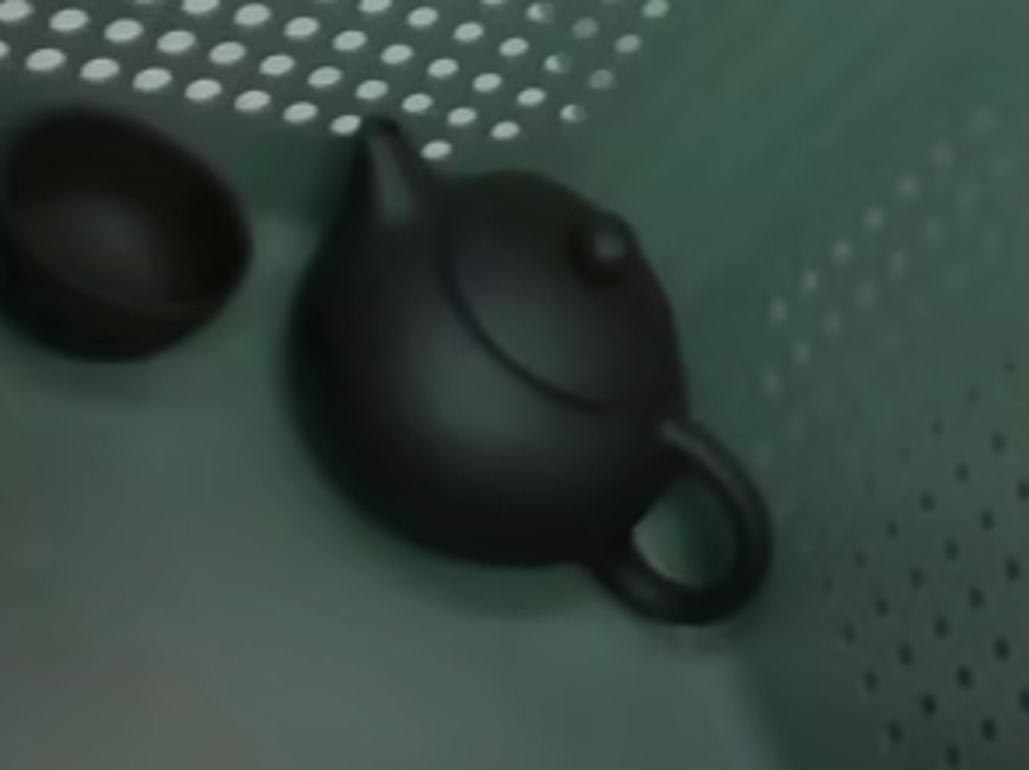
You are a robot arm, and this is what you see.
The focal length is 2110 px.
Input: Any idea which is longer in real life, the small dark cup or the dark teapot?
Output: the dark teapot
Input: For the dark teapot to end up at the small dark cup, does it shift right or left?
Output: left
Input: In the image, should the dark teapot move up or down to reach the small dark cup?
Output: up
